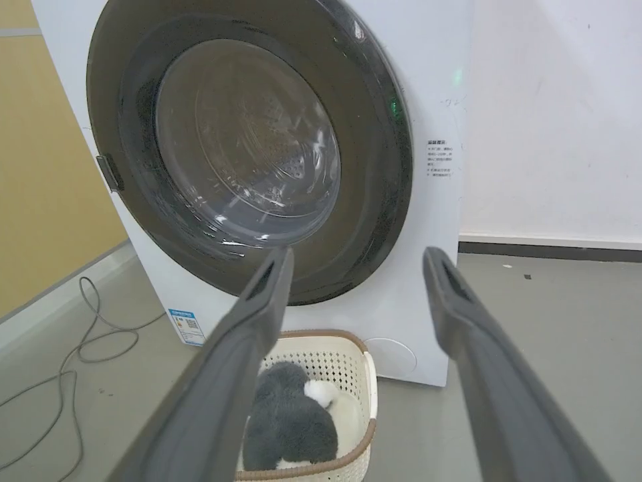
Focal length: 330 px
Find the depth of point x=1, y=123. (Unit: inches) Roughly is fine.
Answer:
35in.
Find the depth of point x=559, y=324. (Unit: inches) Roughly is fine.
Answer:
28in.
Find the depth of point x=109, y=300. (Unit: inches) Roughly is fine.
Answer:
43in.
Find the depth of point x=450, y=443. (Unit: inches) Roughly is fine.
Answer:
21in.
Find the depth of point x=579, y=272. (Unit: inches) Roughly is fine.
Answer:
33in.
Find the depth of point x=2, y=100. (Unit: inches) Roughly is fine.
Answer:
35in.
